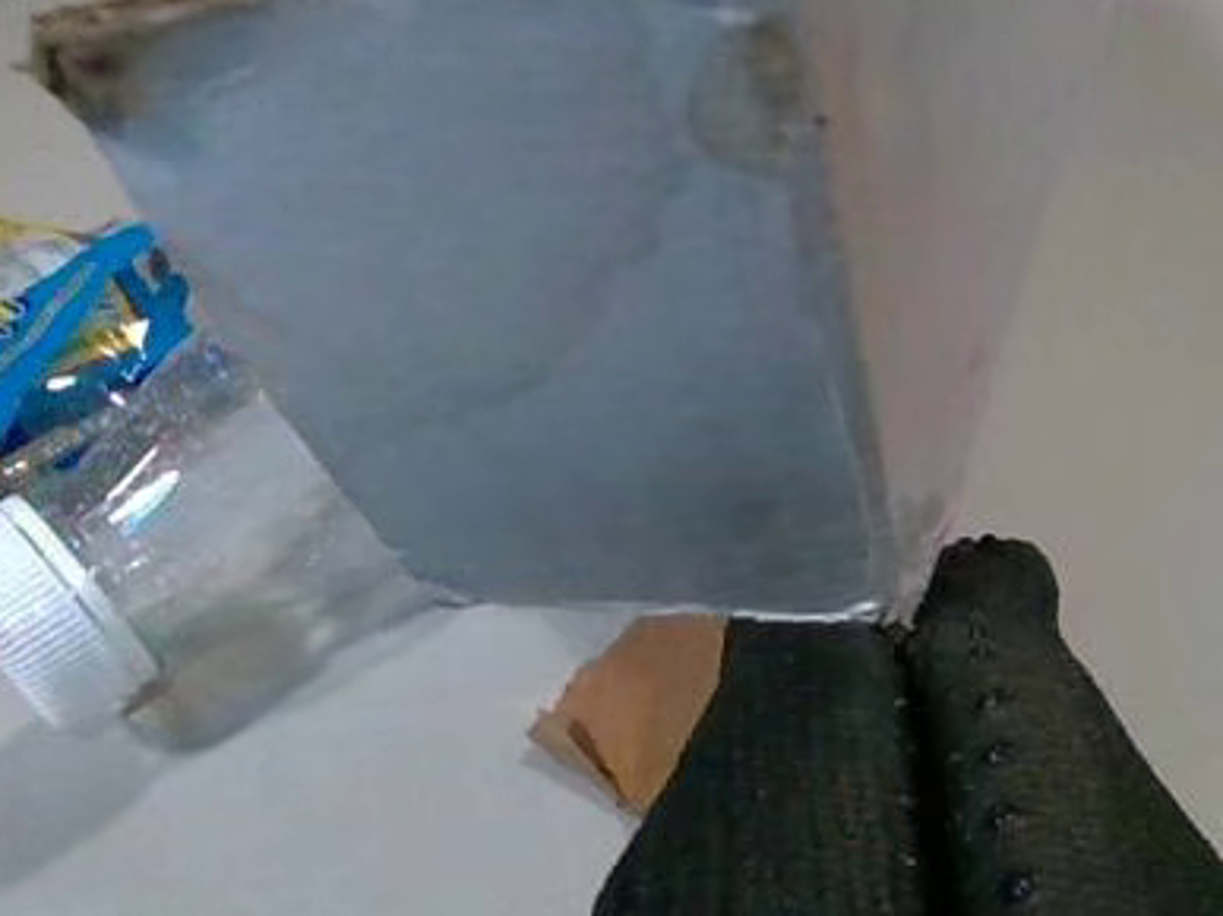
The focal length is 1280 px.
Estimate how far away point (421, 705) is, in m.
0.174
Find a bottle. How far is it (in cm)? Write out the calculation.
Pixel: (165, 582)
Endpoints: (78, 462), (271, 704)
Size in the image = √((271 - 78)² + (704 - 462)²) = 310 px
Physical size ≈ 4.4 cm
Distance from the camera = focal length · physical size / size in the image = 1280 · 4.4 / 310 = 18.2 cm
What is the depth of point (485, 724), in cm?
16.8
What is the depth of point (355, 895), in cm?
15.2
